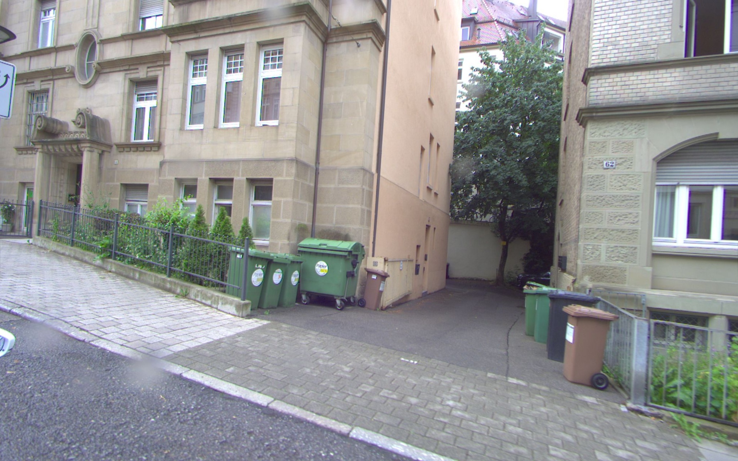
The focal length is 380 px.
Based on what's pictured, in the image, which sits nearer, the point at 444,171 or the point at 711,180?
the point at 711,180

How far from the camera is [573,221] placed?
952 centimetres

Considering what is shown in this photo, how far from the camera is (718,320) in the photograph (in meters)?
6.53

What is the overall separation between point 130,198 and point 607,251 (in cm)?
1300

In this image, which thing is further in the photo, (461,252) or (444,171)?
(461,252)

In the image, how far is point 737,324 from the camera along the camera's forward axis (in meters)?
6.57

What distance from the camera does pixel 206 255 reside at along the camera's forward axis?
6996mm

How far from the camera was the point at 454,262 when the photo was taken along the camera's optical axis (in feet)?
90.1

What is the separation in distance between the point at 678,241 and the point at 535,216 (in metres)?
15.2

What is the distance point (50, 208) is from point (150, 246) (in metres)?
4.75

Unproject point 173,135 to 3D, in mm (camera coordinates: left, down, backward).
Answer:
(5131, -2633, -9858)

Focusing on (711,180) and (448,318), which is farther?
(448,318)

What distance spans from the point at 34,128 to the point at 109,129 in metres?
4.21

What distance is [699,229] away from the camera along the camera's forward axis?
437 inches

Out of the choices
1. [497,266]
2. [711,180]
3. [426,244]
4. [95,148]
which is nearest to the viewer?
[711,180]

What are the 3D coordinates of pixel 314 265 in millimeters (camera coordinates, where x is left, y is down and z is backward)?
(1216, 517, -8260)

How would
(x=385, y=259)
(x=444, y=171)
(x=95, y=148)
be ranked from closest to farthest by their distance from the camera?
1. (x=385, y=259)
2. (x=95, y=148)
3. (x=444, y=171)

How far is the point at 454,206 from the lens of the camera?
24.7m

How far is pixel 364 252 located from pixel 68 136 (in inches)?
435

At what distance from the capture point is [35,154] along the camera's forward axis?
1336 centimetres

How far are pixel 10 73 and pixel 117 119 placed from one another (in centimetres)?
510

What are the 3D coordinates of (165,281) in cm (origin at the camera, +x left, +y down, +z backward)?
(386, 73, -711)

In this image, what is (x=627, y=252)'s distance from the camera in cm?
713
